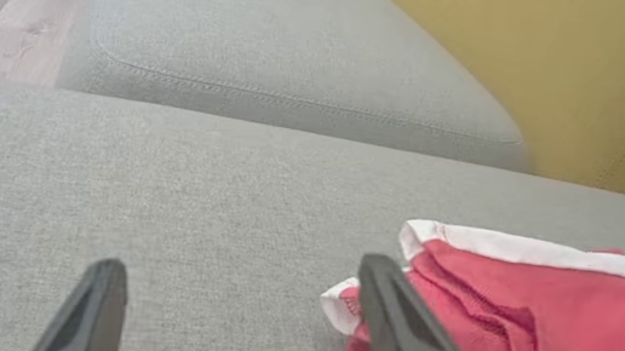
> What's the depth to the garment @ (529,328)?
0.224 m
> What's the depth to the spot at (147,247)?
0.276 m
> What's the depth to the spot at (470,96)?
0.789 m
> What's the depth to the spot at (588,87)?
0.759 m
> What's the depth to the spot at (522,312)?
0.228 m
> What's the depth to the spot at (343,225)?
0.345 m
